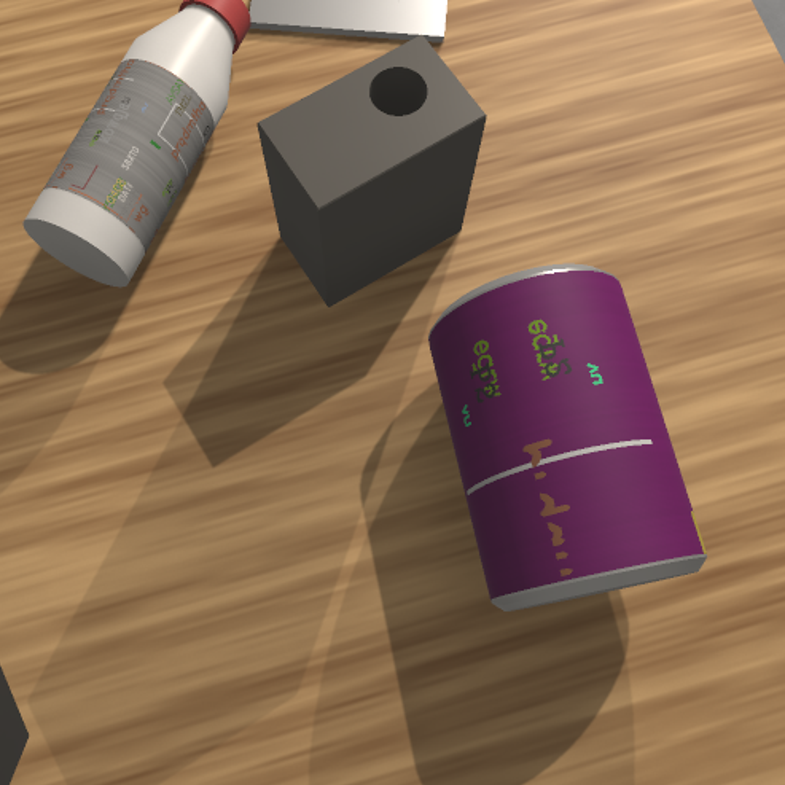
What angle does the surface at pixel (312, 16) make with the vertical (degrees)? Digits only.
90
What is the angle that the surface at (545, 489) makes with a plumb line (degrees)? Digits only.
62
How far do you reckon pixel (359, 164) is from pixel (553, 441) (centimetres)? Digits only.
11.7
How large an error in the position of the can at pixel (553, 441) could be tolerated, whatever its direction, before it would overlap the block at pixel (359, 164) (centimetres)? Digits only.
4.4
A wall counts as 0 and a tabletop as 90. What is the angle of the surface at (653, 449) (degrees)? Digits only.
55
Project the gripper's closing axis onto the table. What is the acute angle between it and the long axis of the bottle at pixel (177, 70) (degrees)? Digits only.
68
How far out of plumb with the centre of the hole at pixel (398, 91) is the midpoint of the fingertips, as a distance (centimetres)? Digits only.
20.1
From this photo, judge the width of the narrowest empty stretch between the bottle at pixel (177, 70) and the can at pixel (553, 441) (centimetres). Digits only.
12.7
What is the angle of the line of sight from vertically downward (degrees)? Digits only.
19
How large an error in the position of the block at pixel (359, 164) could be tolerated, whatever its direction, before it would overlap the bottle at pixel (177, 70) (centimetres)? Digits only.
4.3
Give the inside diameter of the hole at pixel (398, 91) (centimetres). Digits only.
2.1
